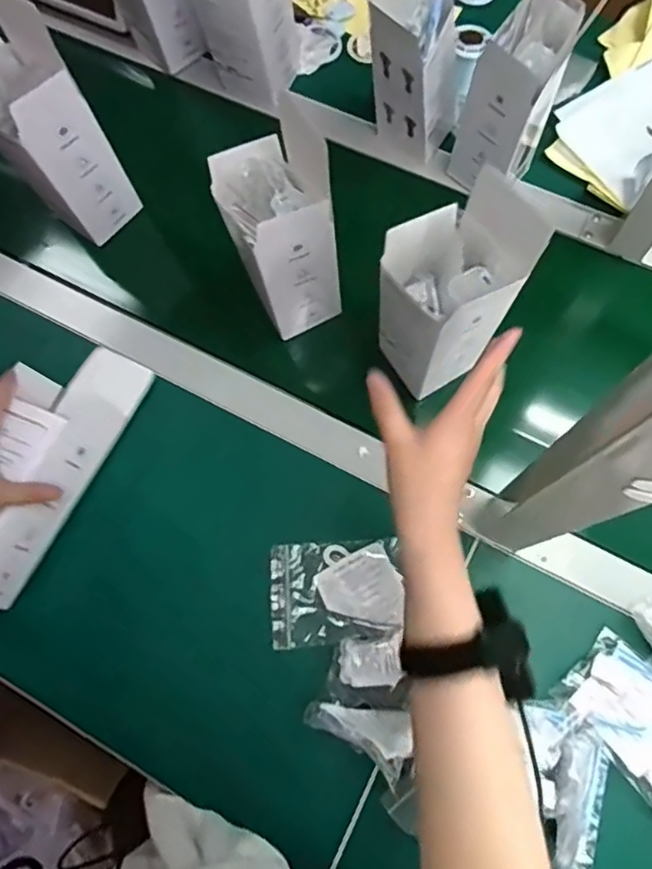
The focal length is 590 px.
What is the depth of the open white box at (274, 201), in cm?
55.4
